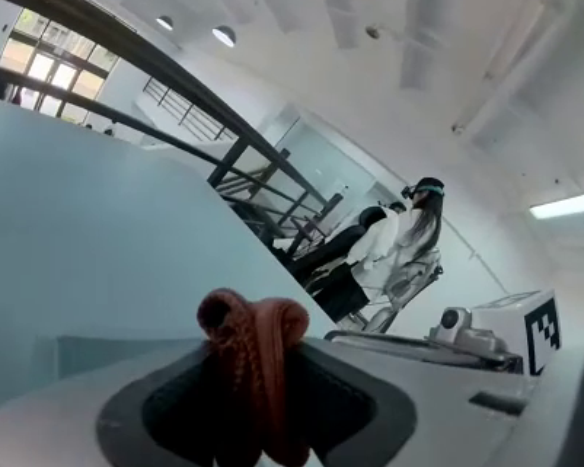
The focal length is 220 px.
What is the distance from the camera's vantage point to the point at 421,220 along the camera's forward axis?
1299mm

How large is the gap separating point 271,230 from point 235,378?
1097 millimetres

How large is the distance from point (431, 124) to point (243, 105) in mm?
3733

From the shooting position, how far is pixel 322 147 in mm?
5228

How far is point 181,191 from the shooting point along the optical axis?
0.526 m

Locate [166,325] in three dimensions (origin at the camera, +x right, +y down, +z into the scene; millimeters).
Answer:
(-137, 105, 210)

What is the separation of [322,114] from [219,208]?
4010 mm

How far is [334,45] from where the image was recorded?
3696 millimetres

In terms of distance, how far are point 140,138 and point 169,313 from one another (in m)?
7.329

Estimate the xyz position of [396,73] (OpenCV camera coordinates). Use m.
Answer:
(1.927, -2.736, 3.260)

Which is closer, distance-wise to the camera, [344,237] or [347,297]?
[344,237]

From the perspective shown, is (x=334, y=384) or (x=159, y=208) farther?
(x=159, y=208)

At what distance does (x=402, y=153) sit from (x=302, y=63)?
2.726 meters

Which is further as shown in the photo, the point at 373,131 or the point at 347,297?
the point at 373,131

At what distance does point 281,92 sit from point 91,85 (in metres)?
5.256

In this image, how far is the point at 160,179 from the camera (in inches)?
19.06

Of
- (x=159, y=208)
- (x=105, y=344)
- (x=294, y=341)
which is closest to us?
(x=294, y=341)

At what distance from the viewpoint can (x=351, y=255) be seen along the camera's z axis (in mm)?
1141

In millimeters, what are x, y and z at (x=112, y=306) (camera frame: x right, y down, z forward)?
(-178, 77, 171)

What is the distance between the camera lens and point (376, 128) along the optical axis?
3.646 m

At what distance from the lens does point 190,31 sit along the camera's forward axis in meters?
4.320

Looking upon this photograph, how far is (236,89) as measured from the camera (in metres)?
4.392

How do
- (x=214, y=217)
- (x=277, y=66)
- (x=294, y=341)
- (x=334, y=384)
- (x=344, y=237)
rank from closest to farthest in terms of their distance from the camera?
(x=334, y=384)
(x=294, y=341)
(x=214, y=217)
(x=344, y=237)
(x=277, y=66)
